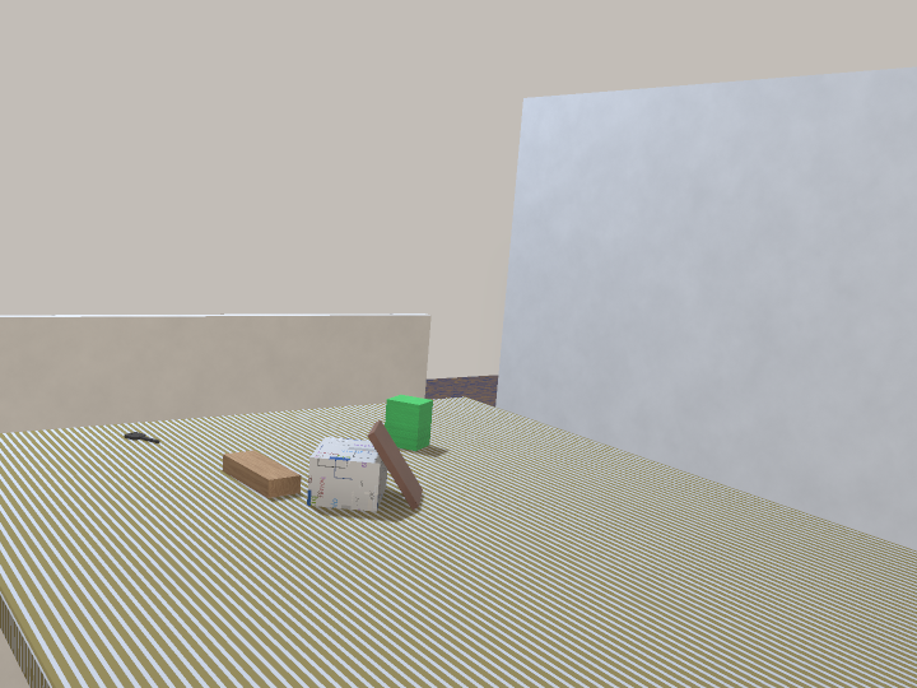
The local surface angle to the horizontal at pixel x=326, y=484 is 90 degrees.
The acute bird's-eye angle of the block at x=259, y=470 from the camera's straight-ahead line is 41 degrees.
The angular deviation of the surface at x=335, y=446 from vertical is 90 degrees.
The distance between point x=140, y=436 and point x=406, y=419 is 33 cm.
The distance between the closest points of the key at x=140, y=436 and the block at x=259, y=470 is 13 cm.
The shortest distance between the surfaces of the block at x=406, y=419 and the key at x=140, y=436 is 28 cm.
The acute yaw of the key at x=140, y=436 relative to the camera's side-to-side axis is 27 degrees.
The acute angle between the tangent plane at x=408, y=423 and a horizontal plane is 90 degrees.
